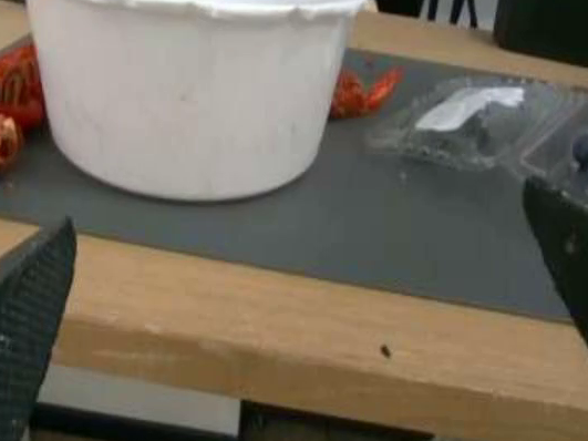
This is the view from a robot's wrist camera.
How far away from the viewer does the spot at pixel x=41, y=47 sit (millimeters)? 292 millimetres
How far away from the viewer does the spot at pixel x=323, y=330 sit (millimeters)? 247 millimetres
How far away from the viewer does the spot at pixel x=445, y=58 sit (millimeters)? 657 millimetres
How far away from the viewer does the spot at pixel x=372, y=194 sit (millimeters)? 351 millimetres
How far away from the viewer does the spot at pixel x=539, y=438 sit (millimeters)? 239 millimetres
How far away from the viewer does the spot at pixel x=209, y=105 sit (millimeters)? 278 millimetres
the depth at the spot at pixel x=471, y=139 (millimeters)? 391 millimetres
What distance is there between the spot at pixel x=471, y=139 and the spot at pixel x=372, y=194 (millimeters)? 90 millimetres
